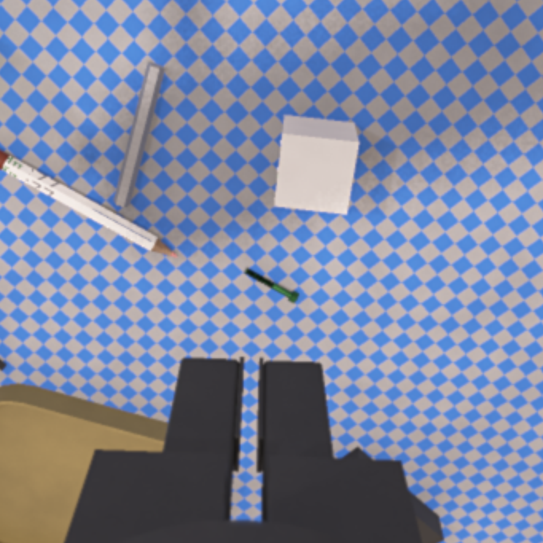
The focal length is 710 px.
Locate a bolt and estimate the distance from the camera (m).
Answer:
(273, 285), 0.390 m

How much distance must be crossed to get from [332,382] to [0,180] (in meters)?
0.217

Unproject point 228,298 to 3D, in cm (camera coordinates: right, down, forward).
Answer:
(-2.4, 1.6, 40.0)

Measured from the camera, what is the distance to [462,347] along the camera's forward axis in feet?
1.340

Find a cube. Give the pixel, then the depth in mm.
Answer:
(316,164), 329 mm

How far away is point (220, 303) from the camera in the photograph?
1.318 feet

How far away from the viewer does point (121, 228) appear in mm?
375

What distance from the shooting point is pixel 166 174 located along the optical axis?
37.0 centimetres

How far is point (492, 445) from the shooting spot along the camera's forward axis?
17.24 inches

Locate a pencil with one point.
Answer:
(74, 199)

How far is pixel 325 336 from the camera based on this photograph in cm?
40.9

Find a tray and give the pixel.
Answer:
(35,470)

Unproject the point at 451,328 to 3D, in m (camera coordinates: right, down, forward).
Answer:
(0.102, 0.033, 0.403)

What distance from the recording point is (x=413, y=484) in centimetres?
45.4

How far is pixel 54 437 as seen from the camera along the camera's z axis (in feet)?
1.459
